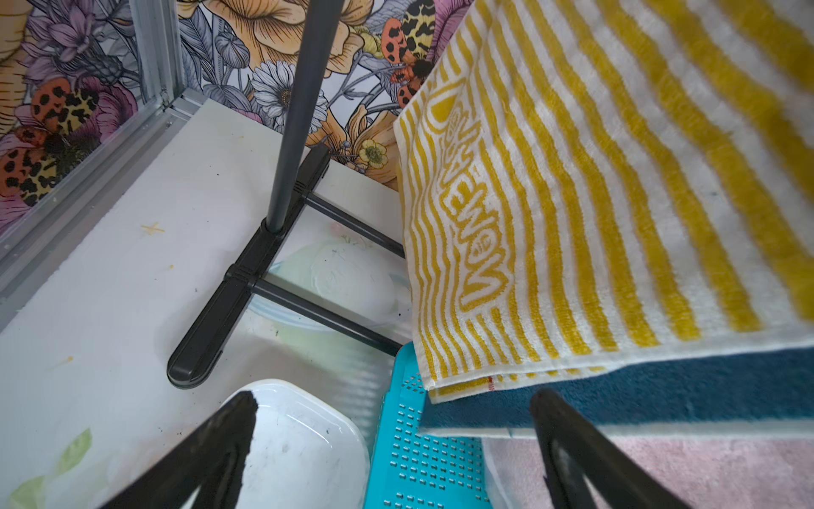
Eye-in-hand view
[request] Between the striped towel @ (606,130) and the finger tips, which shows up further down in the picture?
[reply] The finger tips
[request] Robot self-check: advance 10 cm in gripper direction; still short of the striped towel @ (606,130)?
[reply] No
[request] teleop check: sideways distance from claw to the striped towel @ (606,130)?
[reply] Right: 100 mm
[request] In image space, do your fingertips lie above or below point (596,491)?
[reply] Above
